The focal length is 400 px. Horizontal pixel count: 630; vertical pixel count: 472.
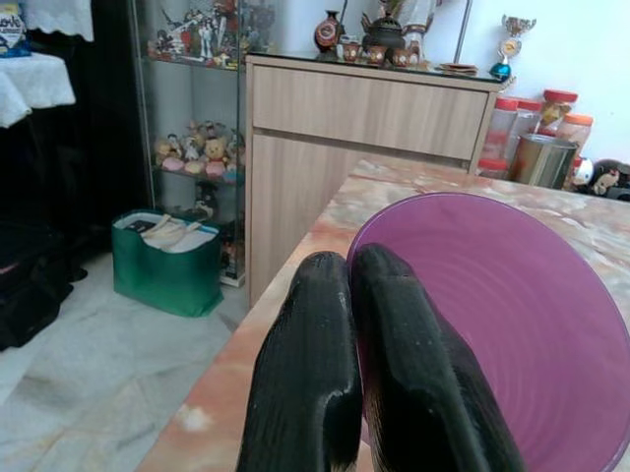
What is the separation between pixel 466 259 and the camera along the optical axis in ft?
0.423

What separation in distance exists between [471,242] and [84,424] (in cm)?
115.6

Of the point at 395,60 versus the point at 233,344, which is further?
the point at 395,60

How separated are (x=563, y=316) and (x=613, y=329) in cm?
1.4

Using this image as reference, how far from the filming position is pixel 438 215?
12.4 cm

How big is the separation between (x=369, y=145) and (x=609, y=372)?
0.893m

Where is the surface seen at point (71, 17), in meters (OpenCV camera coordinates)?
(-0.813, -0.724, 1.323)

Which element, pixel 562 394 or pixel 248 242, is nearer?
pixel 562 394

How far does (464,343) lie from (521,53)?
1466 mm

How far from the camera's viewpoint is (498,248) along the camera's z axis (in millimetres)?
124

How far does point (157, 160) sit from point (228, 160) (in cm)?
28.8

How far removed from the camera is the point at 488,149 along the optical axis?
43.32 inches

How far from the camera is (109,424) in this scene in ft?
3.242

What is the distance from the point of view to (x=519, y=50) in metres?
1.248

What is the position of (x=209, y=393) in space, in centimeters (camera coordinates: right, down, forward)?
(-6.9, 10.3, 25.7)

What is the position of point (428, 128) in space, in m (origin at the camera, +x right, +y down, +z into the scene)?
(0.256, -0.241, 0.899)

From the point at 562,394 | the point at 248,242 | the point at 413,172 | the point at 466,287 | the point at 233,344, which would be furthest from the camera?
the point at 248,242

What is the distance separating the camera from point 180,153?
151.5cm

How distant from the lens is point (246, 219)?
3.722ft

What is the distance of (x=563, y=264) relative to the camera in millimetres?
111

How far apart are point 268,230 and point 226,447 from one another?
918 mm

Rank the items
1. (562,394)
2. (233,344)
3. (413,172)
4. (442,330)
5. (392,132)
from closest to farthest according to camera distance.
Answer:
1. (442,330)
2. (562,394)
3. (233,344)
4. (413,172)
5. (392,132)
